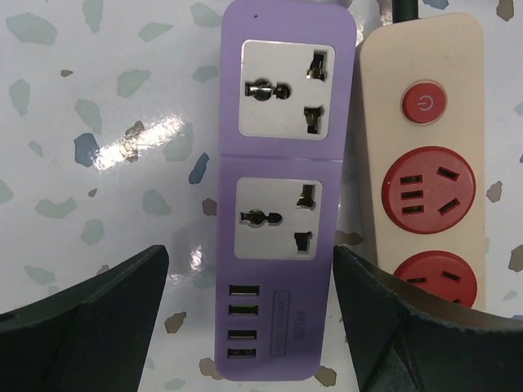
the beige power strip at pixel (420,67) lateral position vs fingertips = right 6.7 centimetres
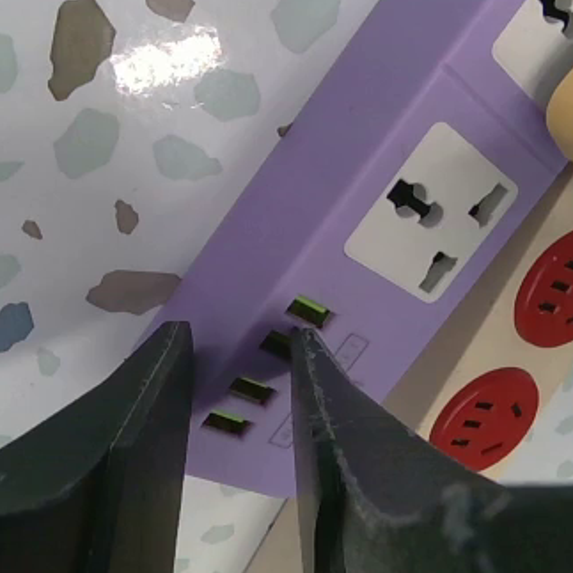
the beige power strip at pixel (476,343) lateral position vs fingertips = right 5.9 centimetres
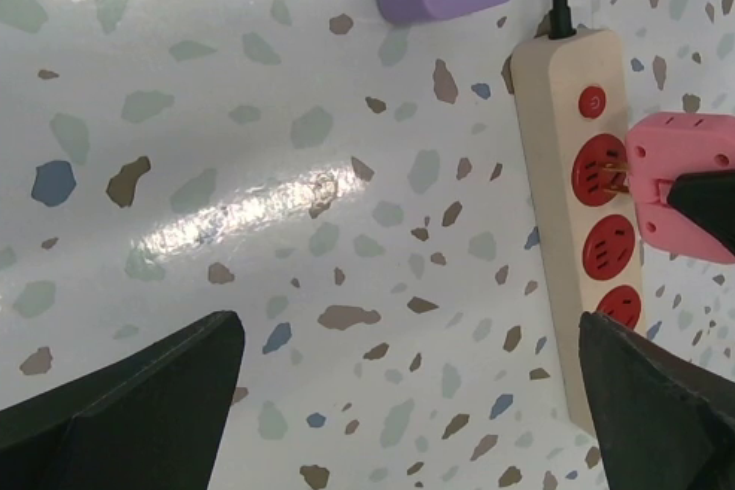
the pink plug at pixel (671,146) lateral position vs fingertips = right 10.6 centimetres
